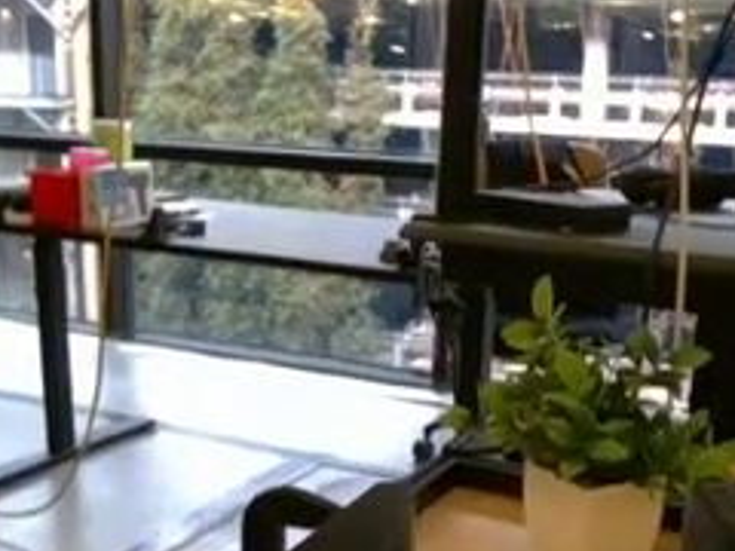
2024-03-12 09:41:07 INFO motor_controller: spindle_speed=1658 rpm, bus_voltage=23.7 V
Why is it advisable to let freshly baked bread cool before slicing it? Cooling allows the crumb to set, so the bread slices cleanly and does not become gummy.
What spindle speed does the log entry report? The log entry reports a spindle speed of 1658 rpm.
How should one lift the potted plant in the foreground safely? Hold the pot firmly and keep it upright.
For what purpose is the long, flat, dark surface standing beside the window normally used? Working at or placing items on
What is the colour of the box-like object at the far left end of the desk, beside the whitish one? The box-like object is red.
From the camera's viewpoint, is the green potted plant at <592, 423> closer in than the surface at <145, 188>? yep
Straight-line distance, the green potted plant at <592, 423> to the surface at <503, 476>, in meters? I'd say 0.19 meters.
